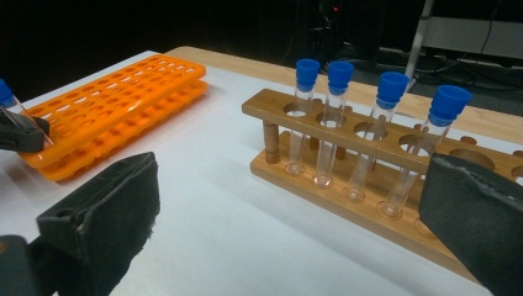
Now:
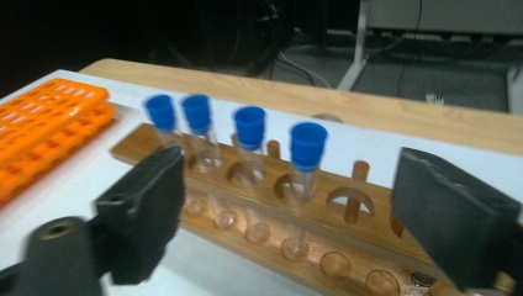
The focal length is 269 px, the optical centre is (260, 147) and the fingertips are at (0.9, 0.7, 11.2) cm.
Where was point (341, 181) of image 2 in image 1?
[458, 144]
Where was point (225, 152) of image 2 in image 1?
[347, 115]
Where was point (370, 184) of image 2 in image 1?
[487, 149]
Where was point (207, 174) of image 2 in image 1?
[336, 129]
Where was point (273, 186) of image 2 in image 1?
[397, 142]
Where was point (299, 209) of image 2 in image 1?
[424, 159]
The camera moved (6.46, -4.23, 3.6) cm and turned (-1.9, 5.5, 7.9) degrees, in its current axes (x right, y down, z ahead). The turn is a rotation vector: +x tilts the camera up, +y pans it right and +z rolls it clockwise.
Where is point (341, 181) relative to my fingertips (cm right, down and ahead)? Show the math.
Same point in image 1: (458, 144)
Lens distortion: small
With the camera's turn undone = (458, 144) rotated by (1.9, -5.5, -7.9) degrees = (419, 112)
Parallax in x = 419 − 341 = 78 px
Pixels from centre = 419 − 260 = 159 px
Depth = (focal length × move right − pixels from centre × move ahead) / parallax = (269 × 6.46 − 159 × 3.6) / 78 = (1737.74 − 572.4) / 78 = 1165.34 / 78 = 14.9 cm
Right of the camera = (x − centre x) × depth / focal length = (341 − 260) × 14.9 / 269 = 4.5 cm
Down from the camera = (y − centre y) × depth / focal length = (181 − 147) × 14.9 / 269 = 1.9 cm
Offset = (right, down, depth) − fingertips = (4.5, 1.9, 14.9) − (0.9, 0.7, 11.2) = (3.6, 1.2, 3.7) cm
Between the fingers? no
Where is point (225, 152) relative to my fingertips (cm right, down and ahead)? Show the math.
Same point in image 1: (347, 115)
Lens distortion: small
With the camera's turn undone = (347, 115) rotated by (1.9, -5.5, -7.9) degrees = (314, 97)
Parallax in x = 314 − 225 = 89 px
Pixels from centre = 314 − 260 = 54 px
Depth = (focal length × move right − pixels from centre × move ahead) / parallax = (269 × 6.46 − 54 × 3.6) / 89 = (1737.74 − 194.4) / 89 = 1543.34 / 89 = 17.3 cm
Right of the camera = (x − centre x) × depth / focal length = (225 − 260) × 17.3 / 269 = -2.3 cm
Down from the camera = (y − centre y) × depth / focal length = (152 − 147) × 17.3 / 269 = 0.3 cm
Offset = (right, down, depth) − fingertips = (-2.3, 0.3, 17.3) − (0.9, 0.7, 11.2) = (-3.2, -0.4, 6.1) cm
Between the fingers? no
